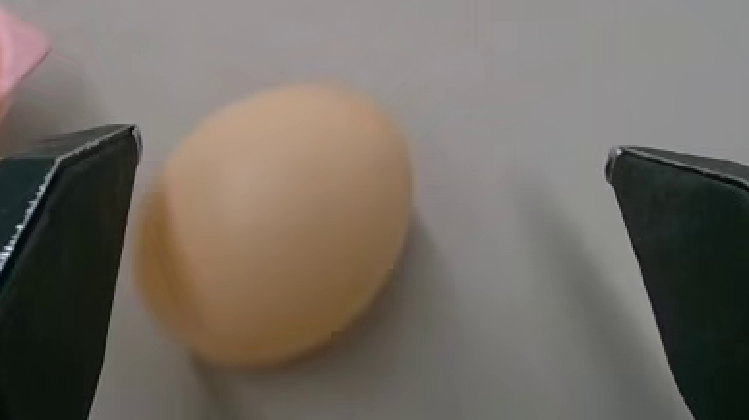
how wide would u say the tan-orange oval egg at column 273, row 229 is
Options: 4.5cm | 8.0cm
4.5cm
